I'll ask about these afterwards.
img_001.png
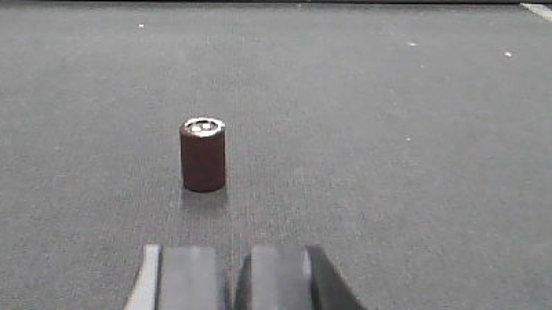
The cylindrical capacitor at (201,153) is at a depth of 16.9 in.
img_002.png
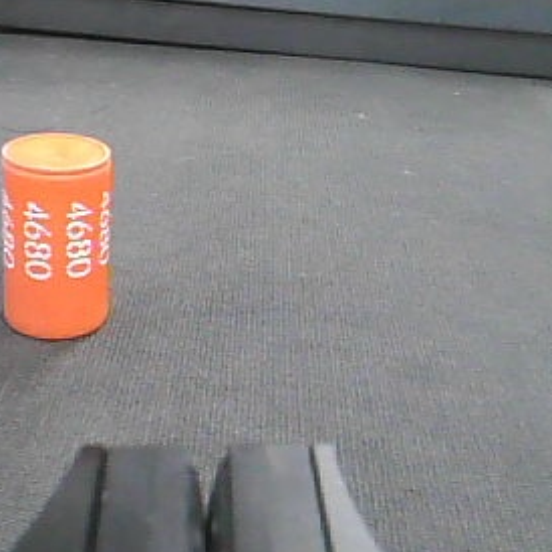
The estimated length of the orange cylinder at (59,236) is 3.5 in.
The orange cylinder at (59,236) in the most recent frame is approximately 1.7 in in width.
